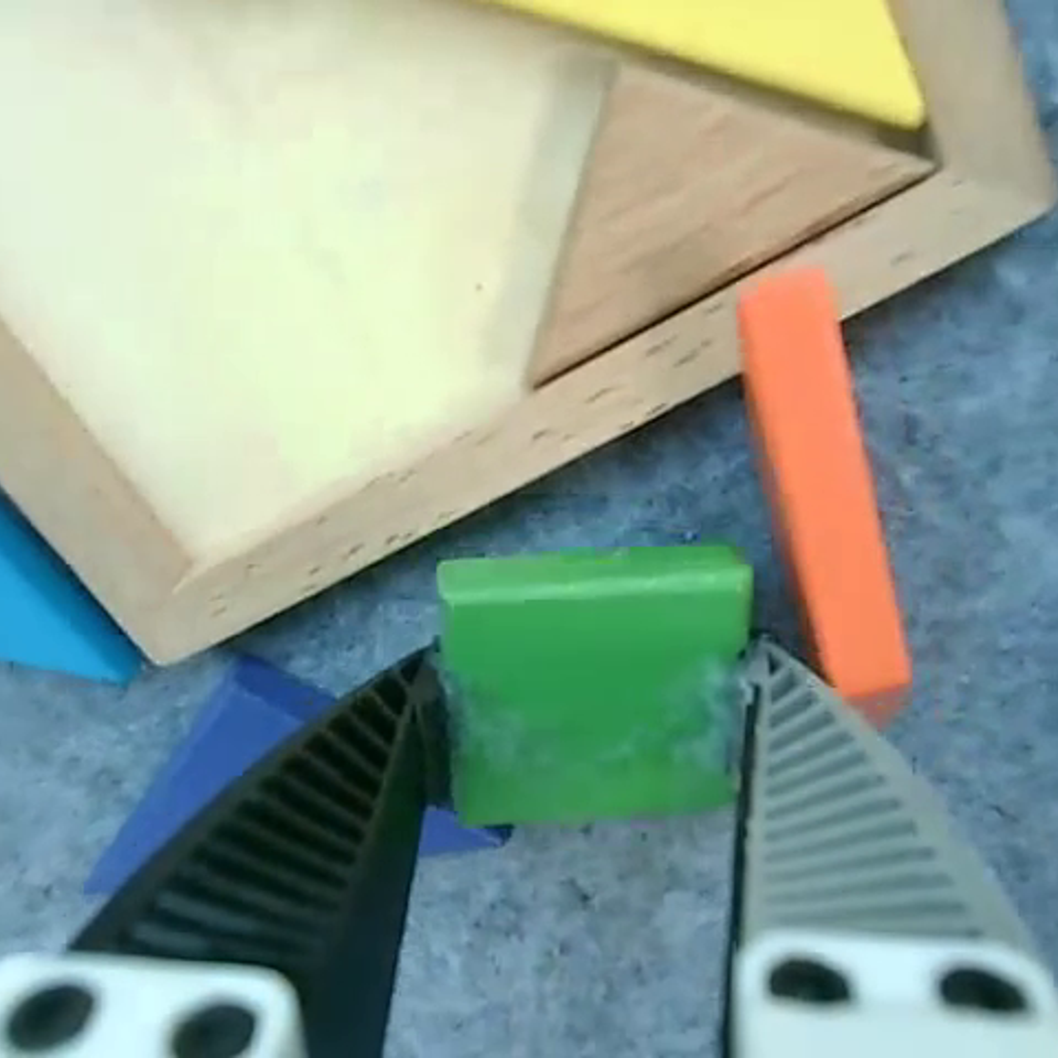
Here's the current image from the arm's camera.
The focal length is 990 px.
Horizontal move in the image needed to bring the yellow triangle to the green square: left.
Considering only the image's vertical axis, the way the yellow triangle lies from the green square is up.
